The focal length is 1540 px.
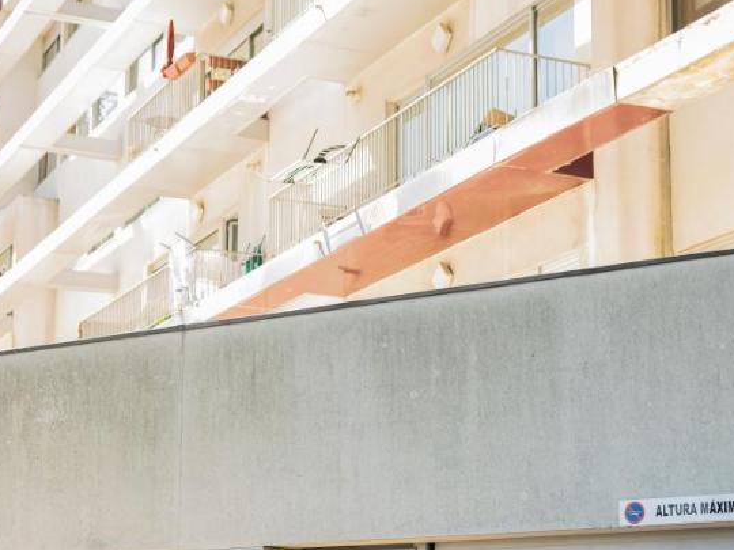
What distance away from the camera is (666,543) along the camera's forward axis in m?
10.5

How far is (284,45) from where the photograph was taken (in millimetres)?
21282

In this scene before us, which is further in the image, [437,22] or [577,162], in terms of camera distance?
[437,22]

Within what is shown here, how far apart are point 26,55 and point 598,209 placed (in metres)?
25.6

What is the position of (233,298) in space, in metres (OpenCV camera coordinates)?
(-1.88, 0.33, 21.80)

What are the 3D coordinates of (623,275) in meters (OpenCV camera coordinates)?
(1.81, 0.00, 10.84)

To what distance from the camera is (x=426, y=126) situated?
19.5m

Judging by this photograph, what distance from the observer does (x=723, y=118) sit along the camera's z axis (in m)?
15.3

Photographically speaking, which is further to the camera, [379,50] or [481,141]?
[379,50]

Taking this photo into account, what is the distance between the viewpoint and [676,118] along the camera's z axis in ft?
52.6

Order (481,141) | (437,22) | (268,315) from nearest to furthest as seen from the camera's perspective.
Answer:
(268,315), (481,141), (437,22)

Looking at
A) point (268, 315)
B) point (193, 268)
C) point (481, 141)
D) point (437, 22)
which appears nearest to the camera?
point (268, 315)

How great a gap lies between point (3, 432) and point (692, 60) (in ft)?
22.7

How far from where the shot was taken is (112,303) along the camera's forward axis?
93.5ft

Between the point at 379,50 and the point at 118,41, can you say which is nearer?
the point at 379,50

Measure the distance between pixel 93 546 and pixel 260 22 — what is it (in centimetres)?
1459

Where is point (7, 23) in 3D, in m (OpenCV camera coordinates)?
(-8.11, -5.65, 35.62)

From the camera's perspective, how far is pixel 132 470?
41.8 ft

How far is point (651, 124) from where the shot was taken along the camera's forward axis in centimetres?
1591

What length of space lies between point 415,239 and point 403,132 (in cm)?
201

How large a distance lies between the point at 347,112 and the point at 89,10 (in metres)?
12.4

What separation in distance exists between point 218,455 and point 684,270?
4111mm

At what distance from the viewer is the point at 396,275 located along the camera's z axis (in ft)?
66.3
